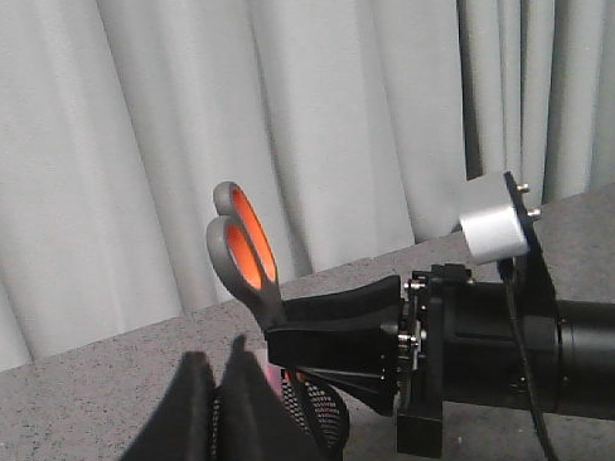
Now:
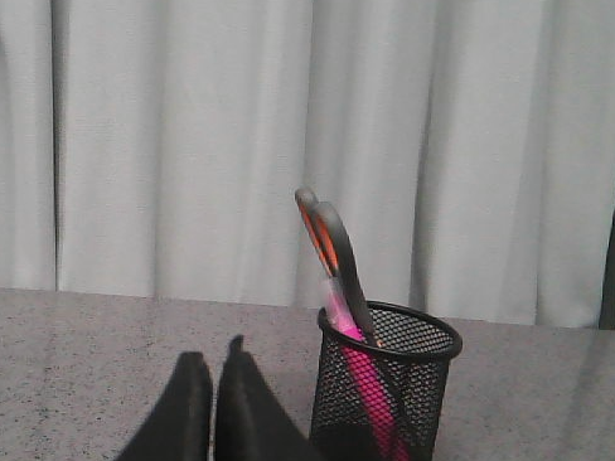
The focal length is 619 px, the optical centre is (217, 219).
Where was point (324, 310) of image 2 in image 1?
hidden
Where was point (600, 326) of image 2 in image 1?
hidden
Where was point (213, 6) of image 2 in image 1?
out of view
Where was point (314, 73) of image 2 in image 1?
[123, 66]
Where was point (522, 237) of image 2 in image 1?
[383, 169]
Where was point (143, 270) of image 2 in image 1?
[7, 339]
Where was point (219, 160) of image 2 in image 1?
[51, 194]
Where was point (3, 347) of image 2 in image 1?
out of view
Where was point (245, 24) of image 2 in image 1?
[22, 35]
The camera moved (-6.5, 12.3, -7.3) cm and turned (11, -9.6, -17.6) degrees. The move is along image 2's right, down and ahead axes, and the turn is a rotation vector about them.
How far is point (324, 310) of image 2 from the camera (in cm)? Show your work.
Same point in image 1: hidden, so can't triangulate
Estimated depth ≈ 41.3 cm
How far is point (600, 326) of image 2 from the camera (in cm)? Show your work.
Same point in image 1: hidden, so can't triangulate
Estimated depth ≈ 78.5 cm
